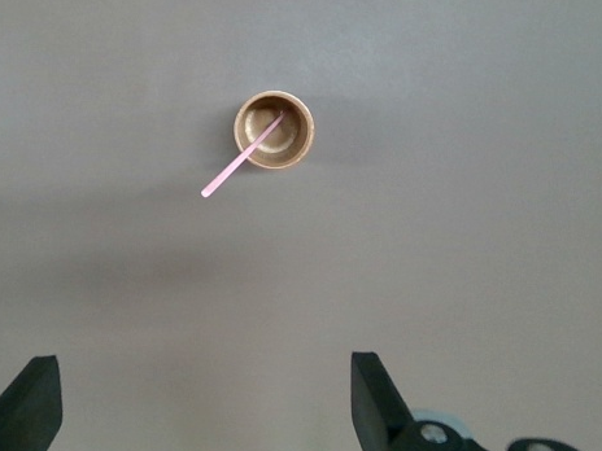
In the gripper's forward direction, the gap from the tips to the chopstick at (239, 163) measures 44.2 centimetres.
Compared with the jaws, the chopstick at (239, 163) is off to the right.
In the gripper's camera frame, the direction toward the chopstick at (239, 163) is up.
